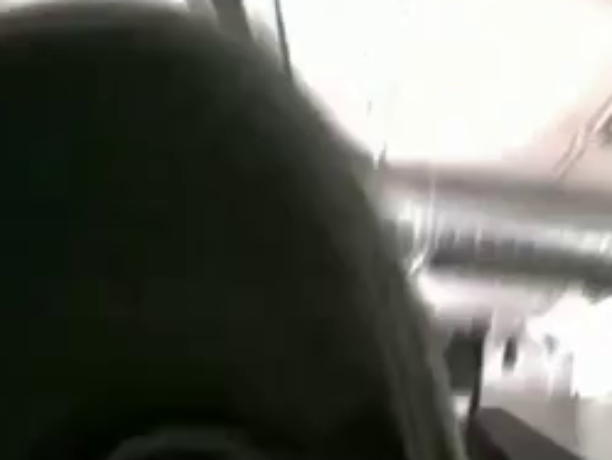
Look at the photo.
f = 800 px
depth of the surface at x=490, y=50 relative to the surface at x=20, y=207, how much more
[A] 94.9 cm [B] 328.5 cm [C] 143.5 cm [D] 217.1 cm
=> [B] 328.5 cm
depth of the surface at x=468, y=325 relative to the surface at x=136, y=28, how much more
[A] 497.4 cm [B] 233.0 cm [C] 1061.5 cm
=> [A] 497.4 cm
Check whether the distance from the camera to the surface at x=254, y=195 is below 4 cm.
[A] Yes [B] No
=> [B] No
From where this photo was taken, how far away is the surface at x=33, y=242?
[A] 9.7 cm [B] 5.5 cm
=> [A] 9.7 cm
